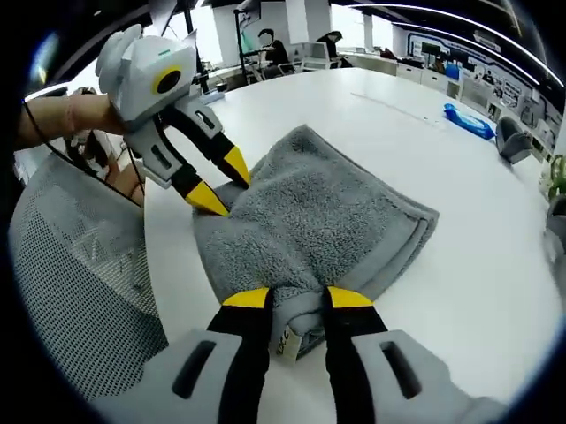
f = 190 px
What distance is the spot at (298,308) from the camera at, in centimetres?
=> 10.3
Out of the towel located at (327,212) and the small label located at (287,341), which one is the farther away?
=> towel
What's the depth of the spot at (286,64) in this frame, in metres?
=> 2.309
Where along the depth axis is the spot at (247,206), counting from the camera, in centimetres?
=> 16.1
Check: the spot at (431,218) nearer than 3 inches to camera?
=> no
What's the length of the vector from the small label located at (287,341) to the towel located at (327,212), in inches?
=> 3.9
